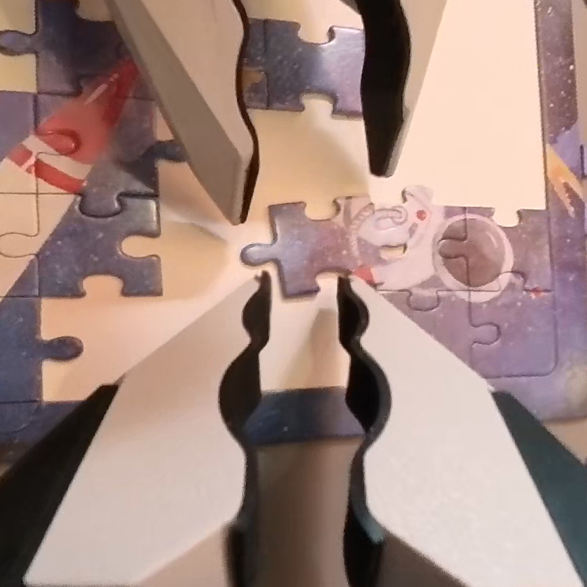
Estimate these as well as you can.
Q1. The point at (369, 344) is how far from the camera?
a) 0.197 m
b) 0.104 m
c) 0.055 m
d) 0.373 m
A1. b)

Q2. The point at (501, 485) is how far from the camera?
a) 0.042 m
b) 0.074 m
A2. b)

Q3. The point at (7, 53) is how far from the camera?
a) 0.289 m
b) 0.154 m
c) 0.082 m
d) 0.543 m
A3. b)

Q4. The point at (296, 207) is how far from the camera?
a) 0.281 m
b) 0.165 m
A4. b)

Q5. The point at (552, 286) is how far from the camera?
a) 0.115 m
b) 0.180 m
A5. b)

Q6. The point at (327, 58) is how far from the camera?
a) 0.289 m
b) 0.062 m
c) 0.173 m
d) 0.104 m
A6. c)

